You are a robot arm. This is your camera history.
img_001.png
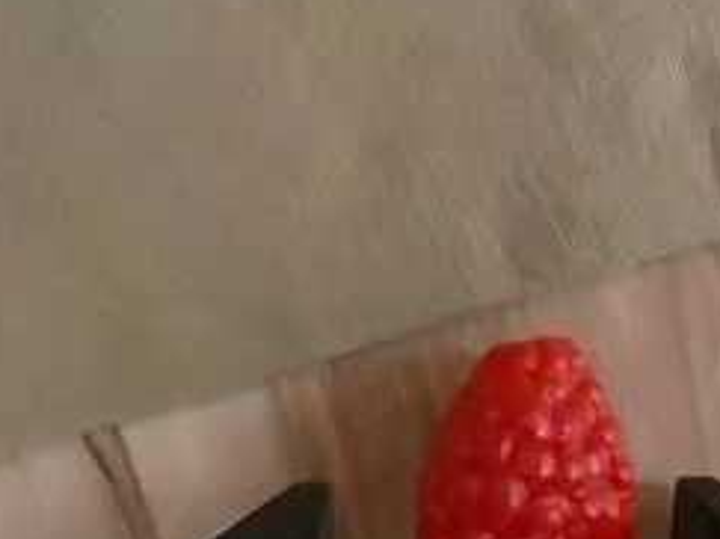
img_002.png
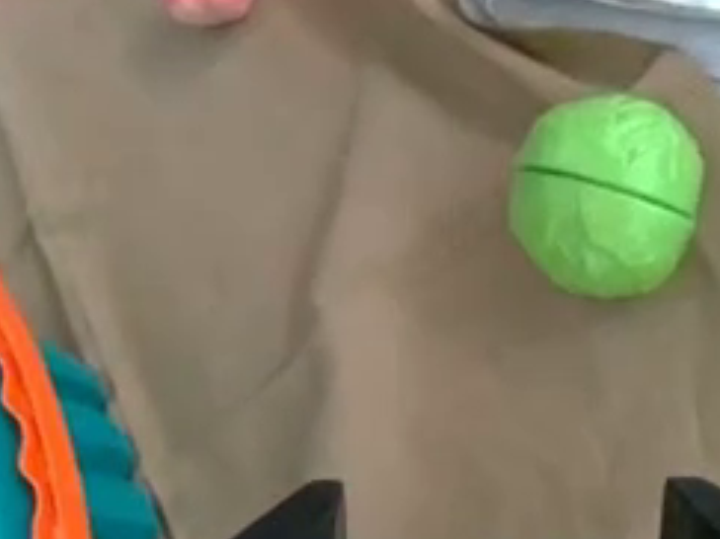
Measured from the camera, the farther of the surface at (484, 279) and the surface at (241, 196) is the surface at (241, 196).
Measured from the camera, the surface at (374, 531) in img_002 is 279 millimeters away.
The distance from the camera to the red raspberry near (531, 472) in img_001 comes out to 96 millimeters.
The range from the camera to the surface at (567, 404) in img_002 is 265 millimeters.
